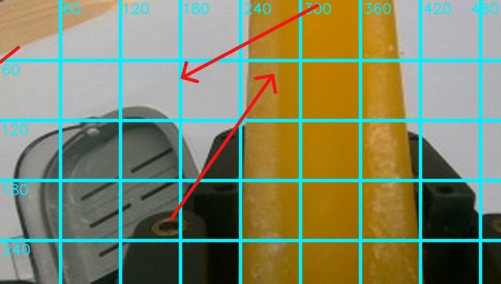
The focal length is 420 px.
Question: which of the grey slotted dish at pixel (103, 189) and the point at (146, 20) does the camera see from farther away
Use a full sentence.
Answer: When the grey slotted dish at pixel (103, 189) and the point at (146, 20) are compared by camera distance, the farther is the point at (146, 20).

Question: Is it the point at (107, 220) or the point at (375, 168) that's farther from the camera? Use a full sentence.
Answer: Between the point at (107, 220) and the point at (375, 168), the one lying at greater depth is the point at (107, 220).

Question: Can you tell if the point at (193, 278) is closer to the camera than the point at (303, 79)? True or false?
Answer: true

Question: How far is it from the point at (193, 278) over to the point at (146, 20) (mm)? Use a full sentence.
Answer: The straight-line distance between the point at (193, 278) and the point at (146, 20) is 275 mm.

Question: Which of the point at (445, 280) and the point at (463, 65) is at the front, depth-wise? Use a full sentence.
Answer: Of the two, the point at (445, 280) and the point at (463, 65), the one nearest the camera is the point at (445, 280).

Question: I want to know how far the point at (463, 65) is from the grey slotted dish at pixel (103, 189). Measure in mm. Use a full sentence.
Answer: The actual distance between the point at (463, 65) and the grey slotted dish at pixel (103, 189) is close to 255 mm.

